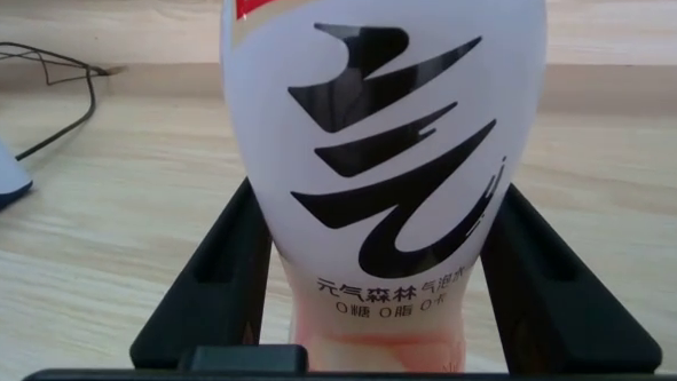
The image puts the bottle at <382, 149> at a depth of 0.07 m.
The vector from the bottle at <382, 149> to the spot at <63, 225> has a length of 0.31 m.
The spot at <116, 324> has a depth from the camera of 0.21 m.
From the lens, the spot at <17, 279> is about 0.25 m away.
